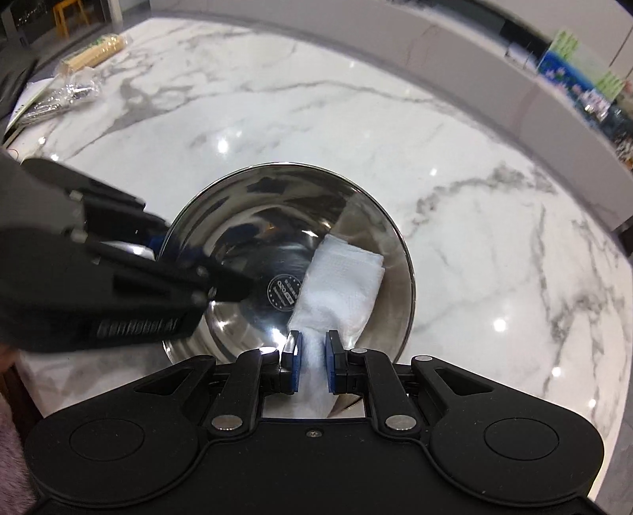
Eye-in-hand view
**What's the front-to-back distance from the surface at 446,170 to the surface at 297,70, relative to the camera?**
Approx. 2.1 inches

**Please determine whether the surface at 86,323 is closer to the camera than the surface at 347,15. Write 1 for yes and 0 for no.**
1

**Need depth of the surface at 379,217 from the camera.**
Approx. 5.7 inches

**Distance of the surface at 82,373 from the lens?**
Approx. 6.7 inches

